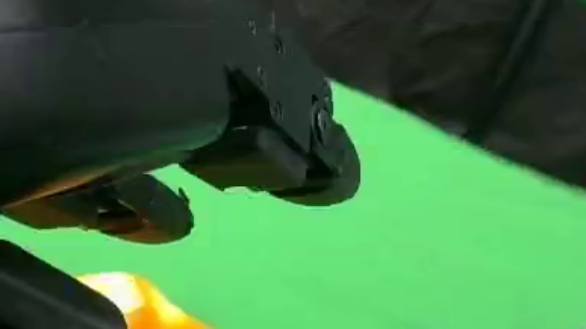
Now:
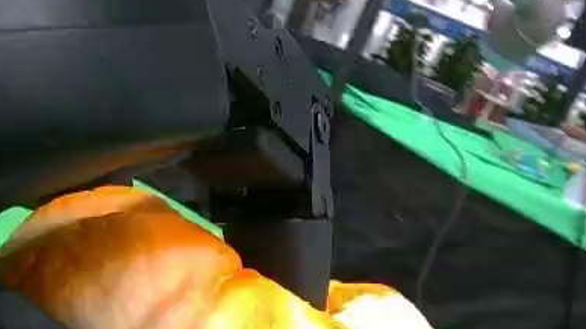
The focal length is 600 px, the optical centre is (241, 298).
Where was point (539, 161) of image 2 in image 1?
out of view
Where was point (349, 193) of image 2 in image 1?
[561, 85]
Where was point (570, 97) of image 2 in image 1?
out of view
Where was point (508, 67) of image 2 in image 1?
out of view
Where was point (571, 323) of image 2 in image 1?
out of view
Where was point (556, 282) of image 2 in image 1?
out of view
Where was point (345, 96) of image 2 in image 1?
out of view
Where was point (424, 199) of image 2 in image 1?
out of view
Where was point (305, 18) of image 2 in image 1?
out of view
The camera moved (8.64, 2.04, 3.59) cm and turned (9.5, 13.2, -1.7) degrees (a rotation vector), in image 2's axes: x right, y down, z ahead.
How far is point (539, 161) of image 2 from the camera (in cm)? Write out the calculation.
In image 1: out of view, so can't triangulate
Depth ≈ 111.8 cm
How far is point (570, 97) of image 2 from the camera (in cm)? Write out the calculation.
In image 1: out of view, so can't triangulate
Depth ≈ 215.4 cm
